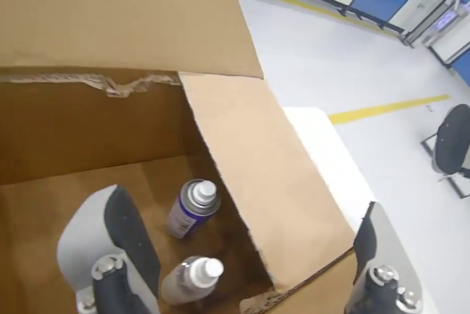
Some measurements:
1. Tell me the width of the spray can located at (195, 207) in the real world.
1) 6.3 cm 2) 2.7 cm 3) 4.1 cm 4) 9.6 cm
3
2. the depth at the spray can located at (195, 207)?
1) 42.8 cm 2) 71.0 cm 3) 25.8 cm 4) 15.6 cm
3
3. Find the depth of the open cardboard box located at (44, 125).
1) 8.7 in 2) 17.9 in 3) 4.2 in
1
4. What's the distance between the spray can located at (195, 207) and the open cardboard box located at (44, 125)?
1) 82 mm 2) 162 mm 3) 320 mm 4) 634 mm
2
